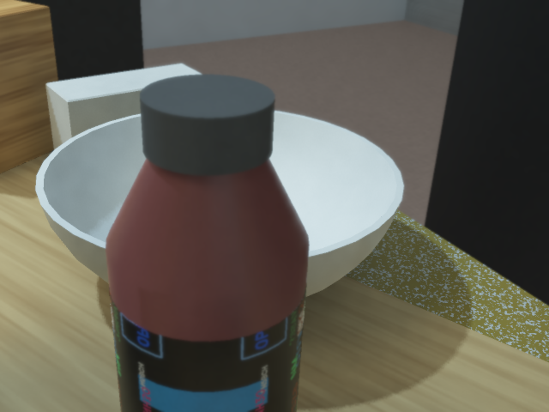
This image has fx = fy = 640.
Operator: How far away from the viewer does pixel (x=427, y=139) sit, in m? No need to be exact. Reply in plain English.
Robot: Approximately 2.17 m.
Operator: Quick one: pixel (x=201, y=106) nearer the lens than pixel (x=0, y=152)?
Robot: Yes.
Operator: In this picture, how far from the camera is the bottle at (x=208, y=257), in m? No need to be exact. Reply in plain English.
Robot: 0.14 m.
